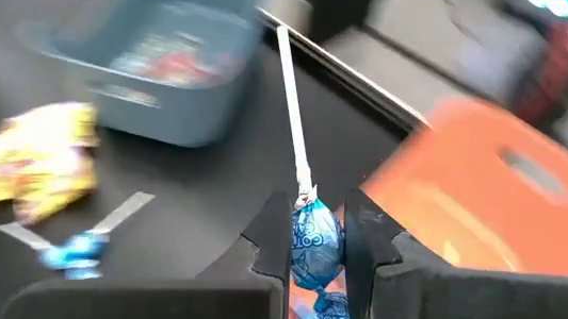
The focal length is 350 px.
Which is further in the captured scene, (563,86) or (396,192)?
(563,86)

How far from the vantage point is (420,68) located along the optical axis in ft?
5.810

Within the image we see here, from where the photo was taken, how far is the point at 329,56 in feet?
1.540

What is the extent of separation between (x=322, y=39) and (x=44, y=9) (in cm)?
136.0

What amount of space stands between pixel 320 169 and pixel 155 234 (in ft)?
0.608

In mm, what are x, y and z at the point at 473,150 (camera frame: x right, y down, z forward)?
(179, -9, 332)

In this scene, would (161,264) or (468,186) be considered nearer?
(161,264)

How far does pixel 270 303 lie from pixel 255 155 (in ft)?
1.166

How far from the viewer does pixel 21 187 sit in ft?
1.012

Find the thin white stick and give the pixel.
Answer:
(291, 105)

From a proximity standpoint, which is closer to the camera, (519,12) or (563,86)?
(563,86)

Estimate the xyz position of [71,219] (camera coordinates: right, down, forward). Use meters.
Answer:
(-0.203, 0.058, 0.321)

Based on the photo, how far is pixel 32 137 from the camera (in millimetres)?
347

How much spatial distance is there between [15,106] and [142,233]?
0.228 m

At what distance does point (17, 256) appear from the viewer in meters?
0.296

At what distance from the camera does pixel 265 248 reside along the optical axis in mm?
69

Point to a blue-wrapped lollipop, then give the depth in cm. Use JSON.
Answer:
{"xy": [313, 242], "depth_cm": 9.2}

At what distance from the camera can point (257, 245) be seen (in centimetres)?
7.0

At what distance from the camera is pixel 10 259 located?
0.294m
